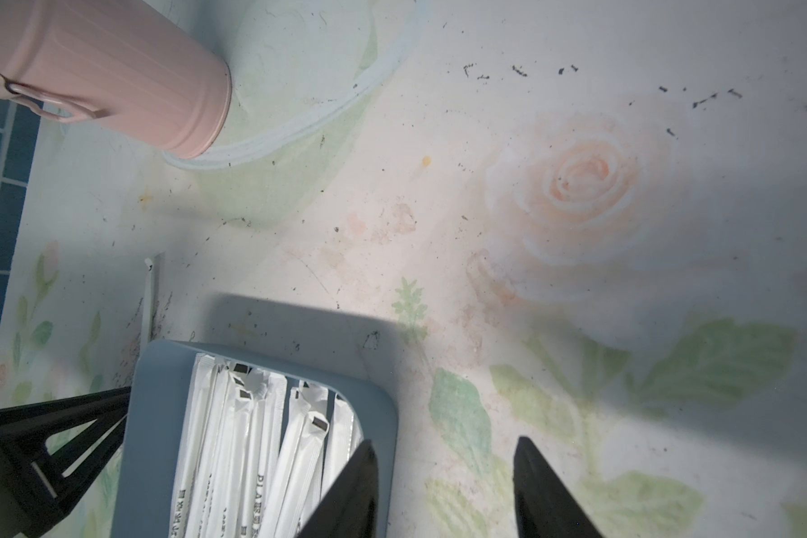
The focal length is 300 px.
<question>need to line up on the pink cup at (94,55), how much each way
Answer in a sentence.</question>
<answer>The lateral and vertical move bringing the gripper in line with the pink cup at (94,55) is 21.8 centimeters left and 11.8 centimeters up.</answer>
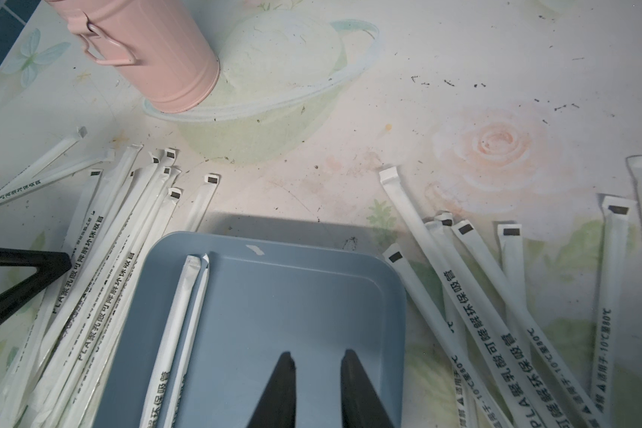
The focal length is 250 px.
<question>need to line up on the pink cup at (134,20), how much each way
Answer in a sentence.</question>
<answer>The lateral and vertical move bringing the gripper in line with the pink cup at (134,20) is 14.6 centimeters left and 12.9 centimeters up.</answer>
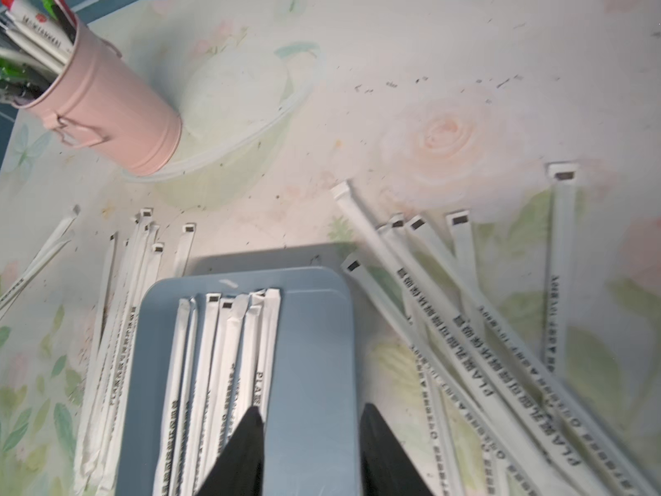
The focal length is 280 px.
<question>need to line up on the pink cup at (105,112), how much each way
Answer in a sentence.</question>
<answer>The lateral and vertical move bringing the gripper in line with the pink cup at (105,112) is 19.3 centimeters left and 8.4 centimeters up.</answer>
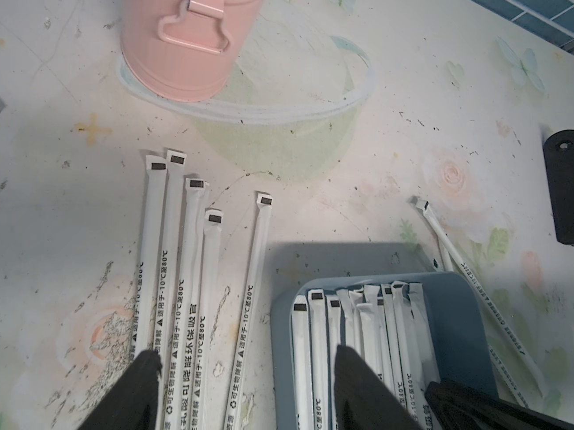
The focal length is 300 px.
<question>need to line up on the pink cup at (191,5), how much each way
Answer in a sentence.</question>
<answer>The lateral and vertical move bringing the gripper in line with the pink cup at (191,5) is 2.8 centimeters left and 9.6 centimeters up.</answer>
